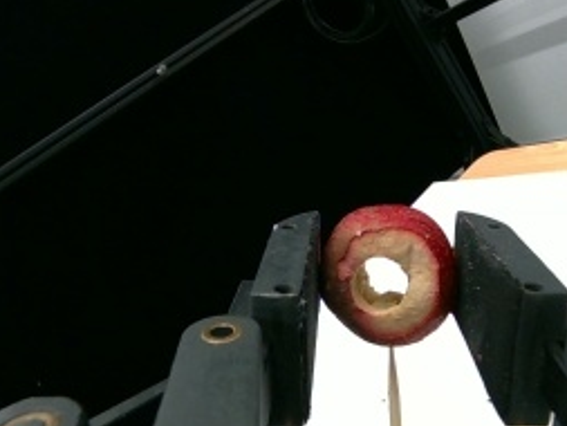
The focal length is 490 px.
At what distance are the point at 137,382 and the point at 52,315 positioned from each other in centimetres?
24.9

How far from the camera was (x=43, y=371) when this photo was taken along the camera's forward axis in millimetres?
1146

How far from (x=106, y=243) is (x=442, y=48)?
105.0 centimetres

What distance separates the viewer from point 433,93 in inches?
56.63

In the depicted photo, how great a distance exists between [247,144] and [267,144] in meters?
0.055

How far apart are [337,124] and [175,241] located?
0.547 m

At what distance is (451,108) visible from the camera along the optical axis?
4.697ft

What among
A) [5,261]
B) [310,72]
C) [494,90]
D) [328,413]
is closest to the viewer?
[328,413]

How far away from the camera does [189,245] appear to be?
4.098ft

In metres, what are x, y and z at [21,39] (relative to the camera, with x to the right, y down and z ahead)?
(-0.552, -0.370, 1.119)

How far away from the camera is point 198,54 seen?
1.229 m

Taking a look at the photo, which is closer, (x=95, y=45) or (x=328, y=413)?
(x=328, y=413)

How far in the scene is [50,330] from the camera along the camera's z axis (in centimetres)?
115.0

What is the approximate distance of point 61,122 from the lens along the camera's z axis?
114.8cm

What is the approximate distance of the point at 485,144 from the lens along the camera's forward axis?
144.6 cm

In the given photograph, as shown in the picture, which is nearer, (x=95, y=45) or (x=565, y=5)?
(x=95, y=45)

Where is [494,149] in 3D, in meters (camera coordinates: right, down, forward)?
(0.660, -0.201, 1.457)

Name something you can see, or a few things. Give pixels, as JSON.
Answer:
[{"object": "red fruit ring", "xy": [388, 274]}]
